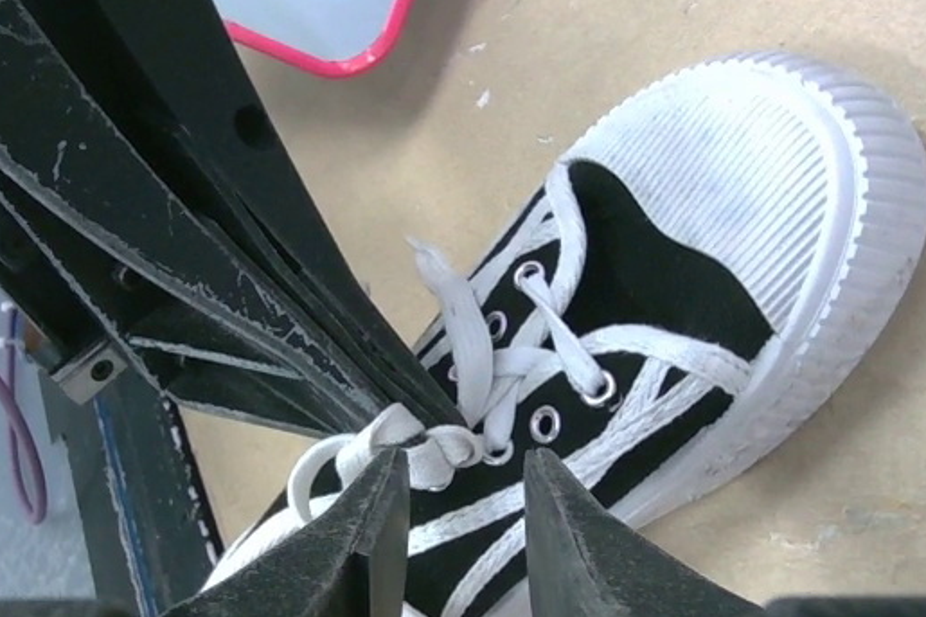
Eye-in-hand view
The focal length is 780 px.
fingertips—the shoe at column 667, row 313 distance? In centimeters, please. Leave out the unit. 6
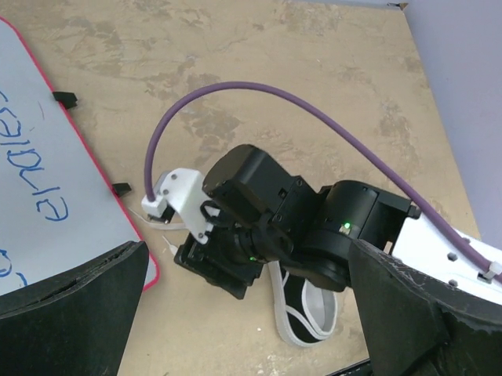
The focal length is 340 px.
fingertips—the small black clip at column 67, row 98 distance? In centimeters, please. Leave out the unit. 45
